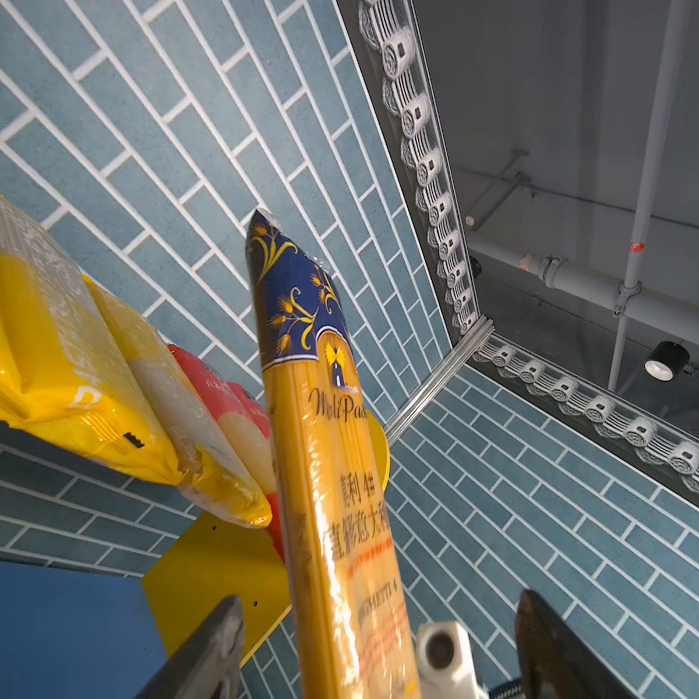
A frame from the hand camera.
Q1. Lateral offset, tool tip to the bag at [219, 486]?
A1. Close to 3.6 in to the left.

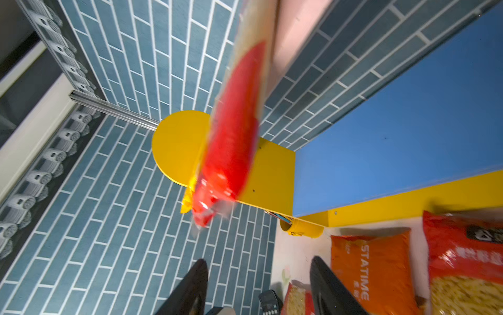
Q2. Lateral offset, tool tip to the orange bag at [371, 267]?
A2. Close to 9.1 in to the right.

